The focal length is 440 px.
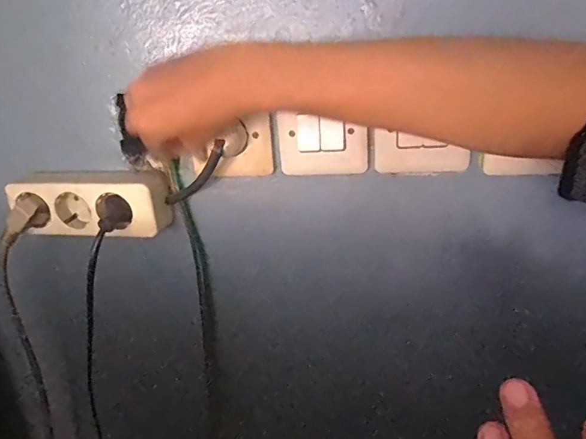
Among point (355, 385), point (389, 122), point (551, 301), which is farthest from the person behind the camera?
point (355, 385)

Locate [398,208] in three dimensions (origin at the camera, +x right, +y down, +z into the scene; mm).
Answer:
(101, -11, 424)

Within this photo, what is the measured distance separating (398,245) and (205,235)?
0.198 m

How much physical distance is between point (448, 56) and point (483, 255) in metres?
0.198

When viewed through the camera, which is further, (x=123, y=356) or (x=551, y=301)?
(x=123, y=356)

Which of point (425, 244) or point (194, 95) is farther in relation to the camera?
point (425, 244)

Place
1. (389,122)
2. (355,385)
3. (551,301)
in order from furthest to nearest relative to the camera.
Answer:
(355,385) → (551,301) → (389,122)

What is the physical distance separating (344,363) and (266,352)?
0.086 m

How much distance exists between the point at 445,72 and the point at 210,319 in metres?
0.351

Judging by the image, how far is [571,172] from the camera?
0.259m

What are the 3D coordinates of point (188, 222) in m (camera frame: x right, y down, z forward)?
(-0.109, 0.003, 0.459)

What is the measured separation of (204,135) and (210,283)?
197mm

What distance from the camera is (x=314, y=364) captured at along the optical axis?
481 mm

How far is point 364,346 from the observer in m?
0.467

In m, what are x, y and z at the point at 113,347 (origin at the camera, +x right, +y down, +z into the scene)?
(-0.199, 0.142, 0.489)

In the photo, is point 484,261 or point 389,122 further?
point 484,261

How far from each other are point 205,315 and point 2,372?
256 millimetres

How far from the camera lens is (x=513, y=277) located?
384 mm

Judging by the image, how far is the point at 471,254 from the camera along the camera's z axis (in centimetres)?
40.3

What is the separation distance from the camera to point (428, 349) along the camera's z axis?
17.16 inches

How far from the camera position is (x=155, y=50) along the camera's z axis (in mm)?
400

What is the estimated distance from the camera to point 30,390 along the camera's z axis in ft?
1.720

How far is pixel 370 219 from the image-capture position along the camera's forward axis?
17.29 inches
